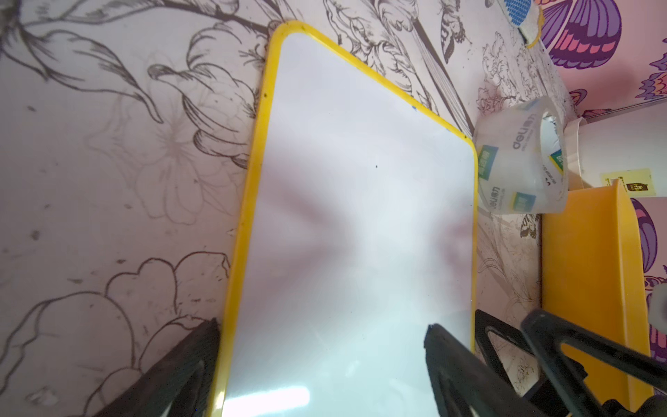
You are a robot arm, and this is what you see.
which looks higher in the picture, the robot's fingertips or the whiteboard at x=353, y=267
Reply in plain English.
The whiteboard at x=353, y=267 is higher in the picture.
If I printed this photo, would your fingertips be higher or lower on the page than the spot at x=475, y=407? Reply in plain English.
The fingertips are higher in the photo.
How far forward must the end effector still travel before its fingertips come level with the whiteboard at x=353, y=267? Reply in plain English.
The whiteboard at x=353, y=267 is 4.0 cm ahead.
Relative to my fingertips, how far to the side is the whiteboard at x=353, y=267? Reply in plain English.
Just about 1.7 cm to the right.
